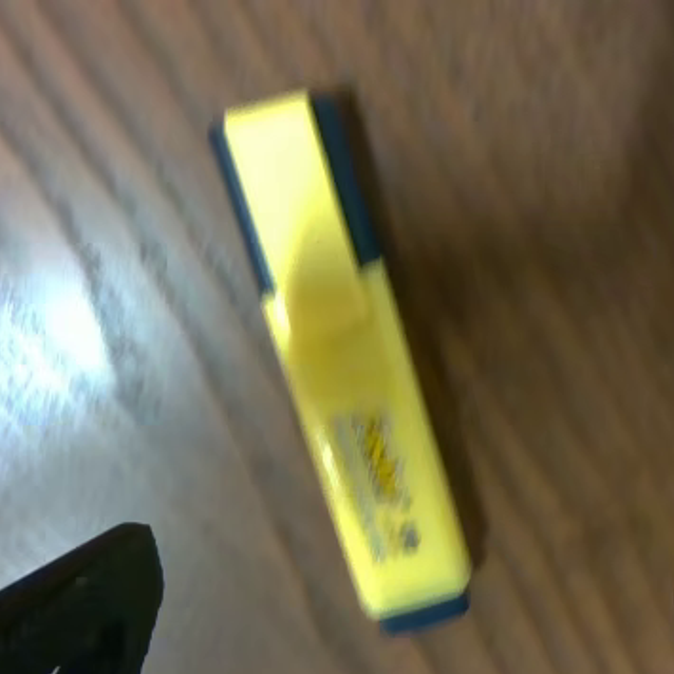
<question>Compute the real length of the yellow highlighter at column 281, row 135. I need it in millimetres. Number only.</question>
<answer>115</answer>
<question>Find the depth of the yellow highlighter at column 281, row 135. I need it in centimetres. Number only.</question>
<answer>11.0</answer>
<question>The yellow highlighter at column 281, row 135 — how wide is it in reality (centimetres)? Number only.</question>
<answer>2.4</answer>
